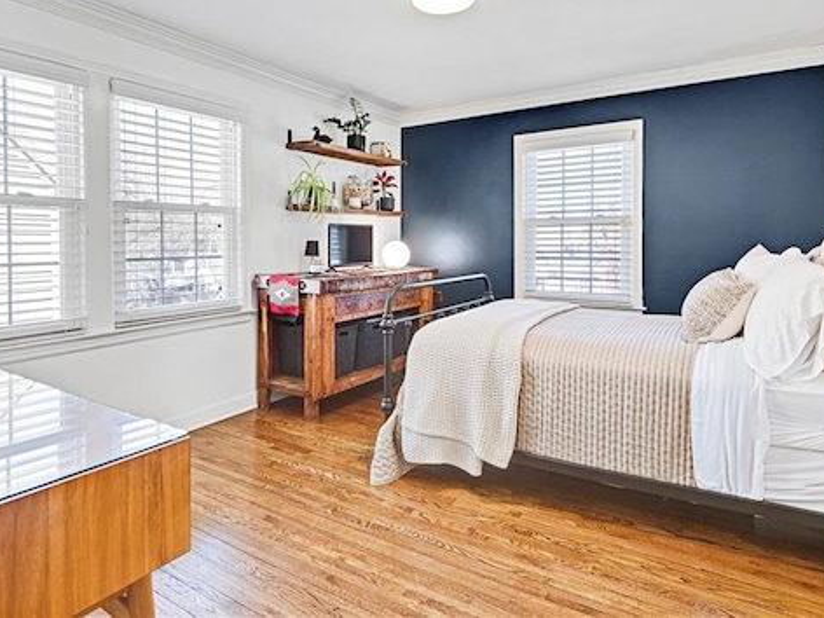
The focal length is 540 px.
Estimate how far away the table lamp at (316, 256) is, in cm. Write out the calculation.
Endpoints: (310, 239), (317, 273)
True size: about 27.2 cm
Apparent size = sqrt((317 - 310)^2 + (273 - 239)^2) = 35 px
Distance from the camera = focal length * true size / apparent size = 540 * 27.2 / 35 = 419.7 cm
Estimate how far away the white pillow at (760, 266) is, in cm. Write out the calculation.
Endpoints: (766, 248), (741, 279)
True size: about 20.2 cm
Apparent size = sqrt((766 - 741)^2 + (279 - 248)^2) = 40 px
Distance from the camera = focal length * true size / apparent size = 540 * 20.2 / 40 = 272.7 cm
